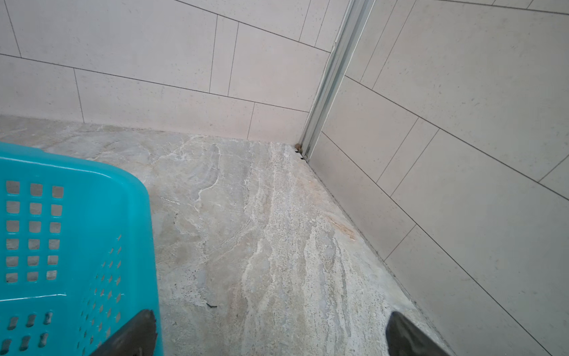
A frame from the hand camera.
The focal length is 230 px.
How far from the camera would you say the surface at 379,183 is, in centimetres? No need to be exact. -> 41 centimetres
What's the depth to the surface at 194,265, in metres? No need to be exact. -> 0.23 metres
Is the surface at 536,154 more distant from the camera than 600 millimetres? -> no
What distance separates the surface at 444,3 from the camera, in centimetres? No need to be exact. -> 34 centimetres
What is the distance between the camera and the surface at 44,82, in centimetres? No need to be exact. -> 33 centimetres
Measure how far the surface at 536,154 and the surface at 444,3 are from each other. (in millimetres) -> 220 millimetres
